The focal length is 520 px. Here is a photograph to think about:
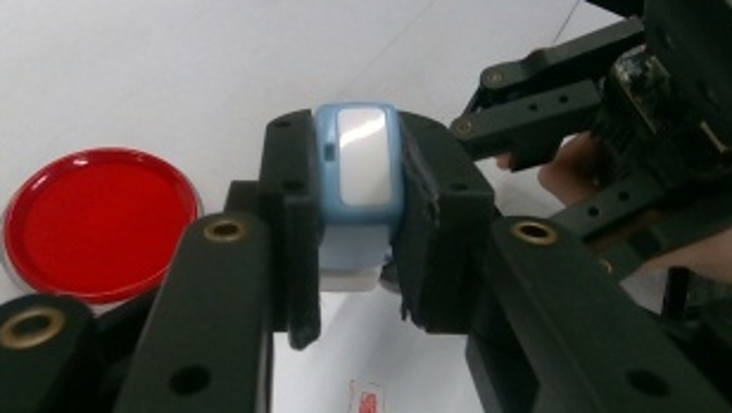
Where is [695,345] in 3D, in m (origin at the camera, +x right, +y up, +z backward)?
(0.041, -0.017, -0.068)

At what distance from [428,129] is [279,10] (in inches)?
10.62

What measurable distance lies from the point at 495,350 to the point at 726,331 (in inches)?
1.18

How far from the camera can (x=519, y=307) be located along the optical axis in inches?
2.77

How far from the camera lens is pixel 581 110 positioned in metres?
0.179

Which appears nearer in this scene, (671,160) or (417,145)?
(417,145)

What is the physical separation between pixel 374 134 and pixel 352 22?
272 mm

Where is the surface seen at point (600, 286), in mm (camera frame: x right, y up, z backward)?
(30, -10, -70)

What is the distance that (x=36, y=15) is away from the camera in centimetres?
28.0

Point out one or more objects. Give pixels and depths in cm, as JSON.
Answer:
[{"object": "small stamp", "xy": [355, 172], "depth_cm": 10.1}]

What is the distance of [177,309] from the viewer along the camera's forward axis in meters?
0.061

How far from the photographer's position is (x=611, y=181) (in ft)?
0.701

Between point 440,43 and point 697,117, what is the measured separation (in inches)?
8.83

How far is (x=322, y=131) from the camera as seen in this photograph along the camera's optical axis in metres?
0.105

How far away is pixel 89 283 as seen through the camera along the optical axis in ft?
0.608

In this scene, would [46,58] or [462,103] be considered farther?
[462,103]

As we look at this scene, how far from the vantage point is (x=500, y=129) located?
18.2cm

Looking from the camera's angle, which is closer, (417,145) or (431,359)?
(417,145)
